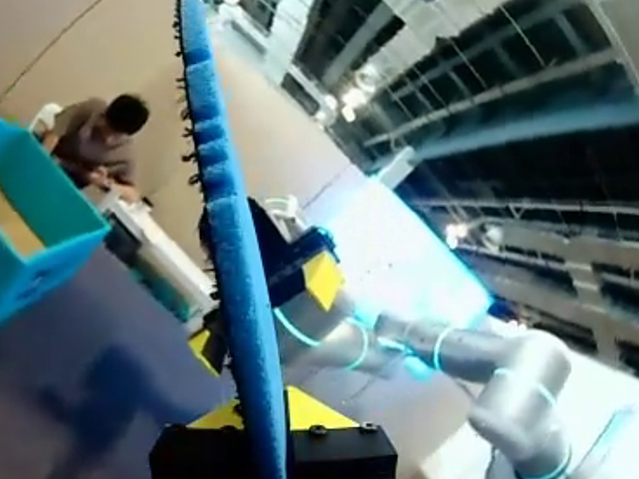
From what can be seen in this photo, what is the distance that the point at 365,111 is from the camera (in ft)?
23.87

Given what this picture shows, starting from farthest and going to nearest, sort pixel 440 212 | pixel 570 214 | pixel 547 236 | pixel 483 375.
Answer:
pixel 440 212
pixel 547 236
pixel 570 214
pixel 483 375

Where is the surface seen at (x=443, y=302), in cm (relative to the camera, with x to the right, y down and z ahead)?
(71.7, 35.6, 200.5)

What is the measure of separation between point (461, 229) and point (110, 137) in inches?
279.11

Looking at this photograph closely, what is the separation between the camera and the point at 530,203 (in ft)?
18.06

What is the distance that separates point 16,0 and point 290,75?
6.66m

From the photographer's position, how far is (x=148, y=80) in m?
2.14

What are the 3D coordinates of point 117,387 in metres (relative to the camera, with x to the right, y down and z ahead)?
(-0.322, 0.241, 0.493)

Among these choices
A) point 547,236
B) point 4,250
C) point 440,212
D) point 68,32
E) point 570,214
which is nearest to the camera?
point 4,250

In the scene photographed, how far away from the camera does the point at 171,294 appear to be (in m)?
1.88

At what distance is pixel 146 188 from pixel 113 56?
3.100 ft

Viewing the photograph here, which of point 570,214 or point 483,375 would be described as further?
point 570,214

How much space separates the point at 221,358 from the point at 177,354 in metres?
0.65

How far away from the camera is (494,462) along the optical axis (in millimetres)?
616

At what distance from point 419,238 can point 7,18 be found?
263.1cm

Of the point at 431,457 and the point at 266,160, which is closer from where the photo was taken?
the point at 266,160

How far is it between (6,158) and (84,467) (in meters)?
0.62

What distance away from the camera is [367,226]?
6.726 feet

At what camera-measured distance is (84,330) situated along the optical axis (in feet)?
1.74

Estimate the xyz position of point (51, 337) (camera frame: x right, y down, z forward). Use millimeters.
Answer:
(-402, 149, 433)

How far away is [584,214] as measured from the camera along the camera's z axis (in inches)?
185.62

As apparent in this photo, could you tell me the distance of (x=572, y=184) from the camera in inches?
186.54

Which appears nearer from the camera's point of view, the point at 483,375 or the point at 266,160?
the point at 483,375
